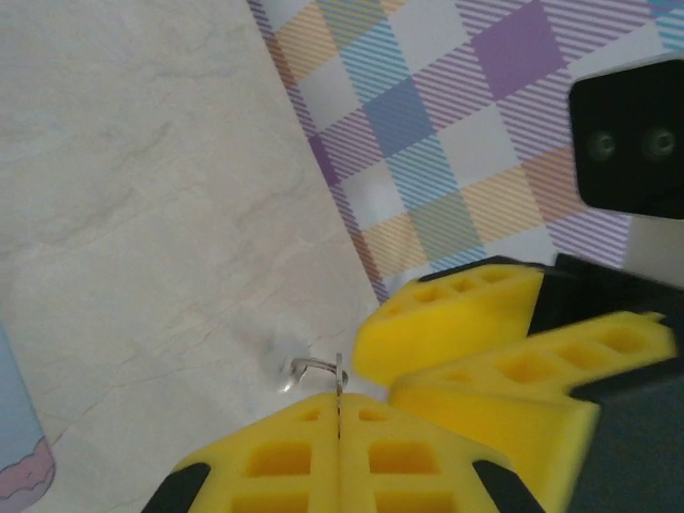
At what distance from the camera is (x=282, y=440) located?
0.231 feet

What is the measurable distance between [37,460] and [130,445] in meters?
0.112

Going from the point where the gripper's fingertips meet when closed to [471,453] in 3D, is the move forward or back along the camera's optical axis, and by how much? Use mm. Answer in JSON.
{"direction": "back", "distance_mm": 28}

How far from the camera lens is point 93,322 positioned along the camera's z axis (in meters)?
0.319

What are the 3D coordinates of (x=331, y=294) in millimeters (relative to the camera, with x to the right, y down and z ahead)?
(-5, 49, 565)

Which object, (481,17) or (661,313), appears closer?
(661,313)

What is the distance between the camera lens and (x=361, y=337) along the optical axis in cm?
12.0

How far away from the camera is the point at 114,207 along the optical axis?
360mm

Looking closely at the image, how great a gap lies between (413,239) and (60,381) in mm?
505

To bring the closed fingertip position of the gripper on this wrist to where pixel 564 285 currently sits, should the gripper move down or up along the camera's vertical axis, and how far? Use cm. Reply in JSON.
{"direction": "up", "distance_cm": 2.6}

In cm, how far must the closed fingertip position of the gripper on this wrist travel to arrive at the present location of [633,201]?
11.1

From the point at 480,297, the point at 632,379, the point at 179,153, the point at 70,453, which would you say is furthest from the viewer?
the point at 179,153

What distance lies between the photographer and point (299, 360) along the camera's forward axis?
18.92 inches

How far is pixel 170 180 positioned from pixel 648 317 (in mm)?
405

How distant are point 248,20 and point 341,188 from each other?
0.285m

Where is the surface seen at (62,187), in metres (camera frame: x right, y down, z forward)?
(-0.217, -0.056, 0.331)

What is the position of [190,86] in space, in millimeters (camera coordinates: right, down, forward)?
(-165, -196, 475)

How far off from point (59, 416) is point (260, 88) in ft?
1.514

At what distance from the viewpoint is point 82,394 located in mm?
298

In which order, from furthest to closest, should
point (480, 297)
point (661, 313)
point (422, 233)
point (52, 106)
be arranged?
point (422, 233) > point (52, 106) > point (480, 297) > point (661, 313)

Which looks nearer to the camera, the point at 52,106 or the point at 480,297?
the point at 480,297

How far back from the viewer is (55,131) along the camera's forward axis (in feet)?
1.111

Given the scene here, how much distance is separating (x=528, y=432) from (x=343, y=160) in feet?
2.103

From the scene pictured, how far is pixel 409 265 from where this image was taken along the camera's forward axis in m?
0.683

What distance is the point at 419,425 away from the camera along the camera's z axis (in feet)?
0.242

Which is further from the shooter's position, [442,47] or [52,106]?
[442,47]

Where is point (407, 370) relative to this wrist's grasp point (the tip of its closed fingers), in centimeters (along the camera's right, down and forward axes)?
(2.1, -0.1, 3.4)
